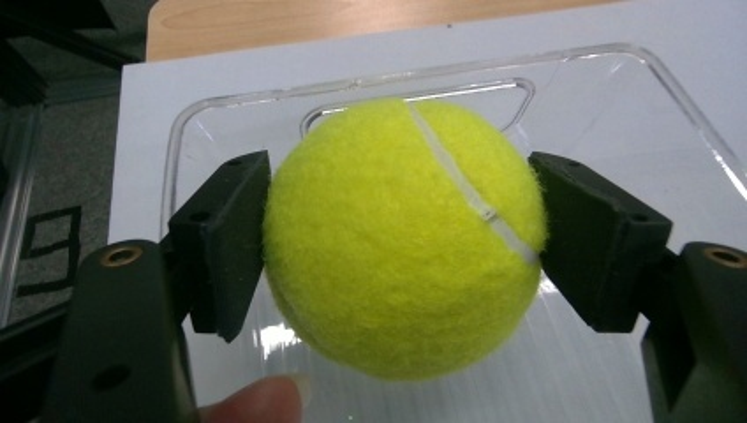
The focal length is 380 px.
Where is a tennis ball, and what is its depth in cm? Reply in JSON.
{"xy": [402, 238], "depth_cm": 5.9}
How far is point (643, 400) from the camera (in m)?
0.144
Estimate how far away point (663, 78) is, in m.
0.226
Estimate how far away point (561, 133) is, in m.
0.204
